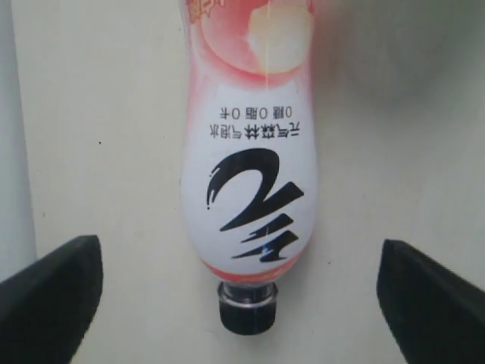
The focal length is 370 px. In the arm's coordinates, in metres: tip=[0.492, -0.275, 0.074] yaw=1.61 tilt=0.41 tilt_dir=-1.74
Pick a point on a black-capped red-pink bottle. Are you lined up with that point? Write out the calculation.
Black-capped red-pink bottle: pixel (250, 183)
Where the gripper would land: (280, 220)
Offset right in the image ≈ -0.012 m
Offset up in the image ≈ 0.015 m
Image right, in the arm's axes = (cos(yaw), sin(yaw)) = (cos(1.61), sin(1.61)) = (-0.039, 0.999)
Image up, in the arm's axes = (-sin(yaw), cos(yaw)) = (-0.999, -0.039)
Move = offset right × image right + offset up × image up = -0.012 × (-0.039, 0.999) + 0.015 × (-0.999, -0.039) = (-0.015, -0.013) m
Goal = tip + move = (0.492, -0.275) + (-0.015, -0.013) = (0.477, -0.288) m
Distance to move = √((-0.015)² + (-0.013)²) = 0.01985 m
Lined up (within 0.02 m)? 0.01985 < 0.02, so yes
